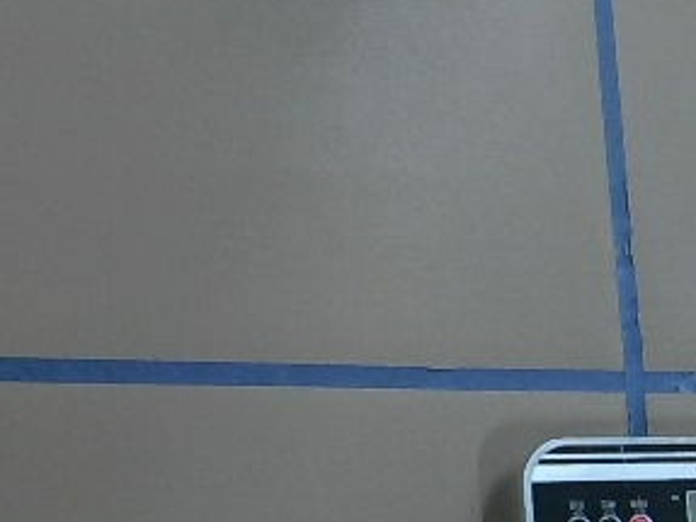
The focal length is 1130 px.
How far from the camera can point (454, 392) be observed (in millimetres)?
498

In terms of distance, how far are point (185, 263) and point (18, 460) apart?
0.351 feet

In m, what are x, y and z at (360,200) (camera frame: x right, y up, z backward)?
(0.005, 0.026, -0.504)

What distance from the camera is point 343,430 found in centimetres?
47.6

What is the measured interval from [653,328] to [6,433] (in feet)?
0.973

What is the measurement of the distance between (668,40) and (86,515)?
358 millimetres

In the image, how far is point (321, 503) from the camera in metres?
0.465

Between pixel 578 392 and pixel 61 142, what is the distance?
0.252 metres

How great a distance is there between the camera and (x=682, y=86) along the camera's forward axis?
1.890ft

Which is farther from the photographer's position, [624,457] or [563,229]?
[563,229]

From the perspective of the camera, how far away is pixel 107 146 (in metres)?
0.469

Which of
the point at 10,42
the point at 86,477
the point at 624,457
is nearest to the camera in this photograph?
the point at 86,477

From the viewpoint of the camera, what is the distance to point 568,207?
53.9 cm

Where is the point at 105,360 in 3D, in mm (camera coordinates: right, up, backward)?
(-98, -40, -448)

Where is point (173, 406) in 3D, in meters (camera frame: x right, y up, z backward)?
(-0.071, -0.059, -0.453)

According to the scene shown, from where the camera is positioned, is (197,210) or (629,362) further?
(629,362)

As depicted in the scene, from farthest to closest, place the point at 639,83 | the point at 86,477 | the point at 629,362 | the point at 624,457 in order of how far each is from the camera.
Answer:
the point at 639,83, the point at 629,362, the point at 624,457, the point at 86,477

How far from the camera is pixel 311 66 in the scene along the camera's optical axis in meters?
0.510

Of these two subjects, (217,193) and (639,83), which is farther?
(639,83)

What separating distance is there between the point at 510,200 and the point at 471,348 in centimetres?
7.2

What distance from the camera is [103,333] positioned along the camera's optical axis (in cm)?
45.0

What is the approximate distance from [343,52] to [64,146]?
0.440ft

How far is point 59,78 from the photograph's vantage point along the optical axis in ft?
1.538
